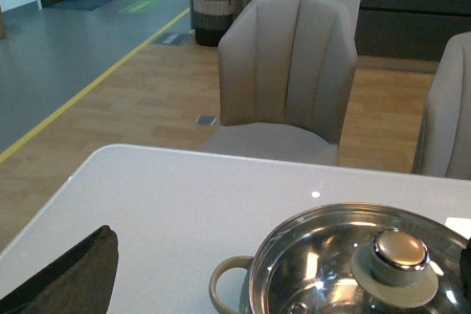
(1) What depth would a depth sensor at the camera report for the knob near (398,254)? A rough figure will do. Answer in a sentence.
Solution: It's 32 cm away.
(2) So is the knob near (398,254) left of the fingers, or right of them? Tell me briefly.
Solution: Confirmed: right.
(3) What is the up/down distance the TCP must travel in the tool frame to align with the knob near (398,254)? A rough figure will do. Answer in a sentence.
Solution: It's 16 cm down.
